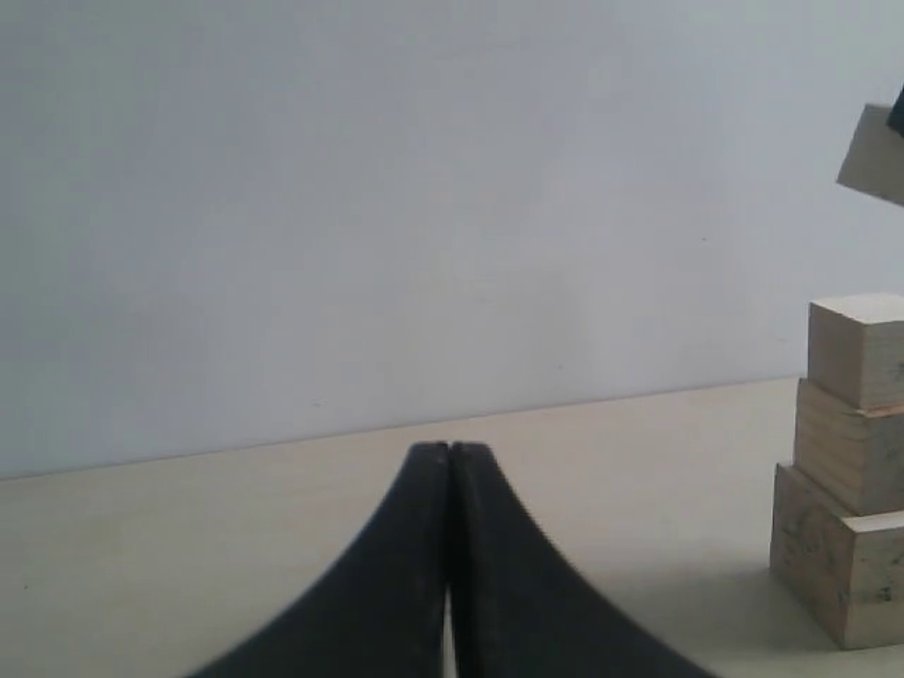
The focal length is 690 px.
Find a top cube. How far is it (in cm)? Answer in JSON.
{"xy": [855, 356], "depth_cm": 38.1}
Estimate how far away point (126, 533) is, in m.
0.580
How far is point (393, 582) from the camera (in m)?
0.075
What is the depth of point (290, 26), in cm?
61.0
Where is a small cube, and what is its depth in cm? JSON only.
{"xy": [836, 558], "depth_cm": 39.8}
